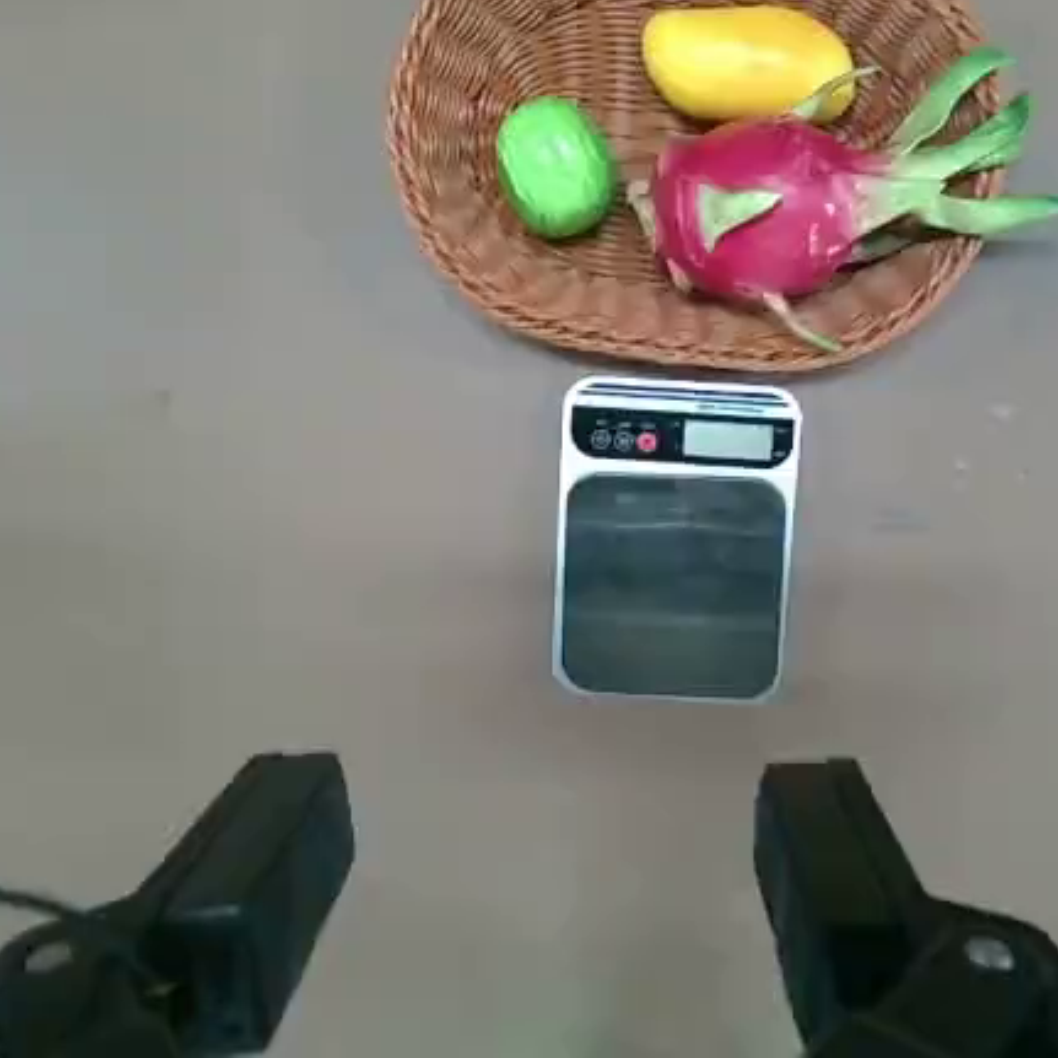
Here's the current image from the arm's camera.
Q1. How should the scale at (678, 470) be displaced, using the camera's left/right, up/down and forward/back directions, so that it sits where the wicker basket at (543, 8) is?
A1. 8.2cm to the left, 27.3cm up, 3.5cm back

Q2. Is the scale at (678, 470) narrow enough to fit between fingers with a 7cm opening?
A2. Nope

